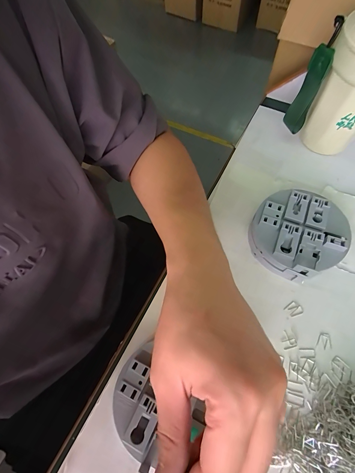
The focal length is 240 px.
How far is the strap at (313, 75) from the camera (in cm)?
30.4
